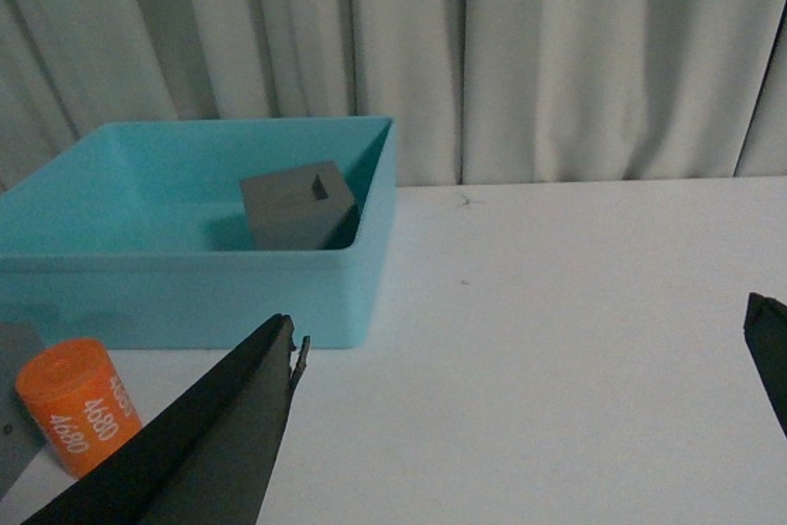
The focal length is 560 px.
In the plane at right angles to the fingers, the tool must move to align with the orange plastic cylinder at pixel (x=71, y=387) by 230 millimetres to the left and 190 millimetres down.
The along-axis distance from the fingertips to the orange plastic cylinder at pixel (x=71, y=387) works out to 147 millimetres.
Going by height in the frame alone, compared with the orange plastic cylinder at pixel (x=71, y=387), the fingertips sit higher.
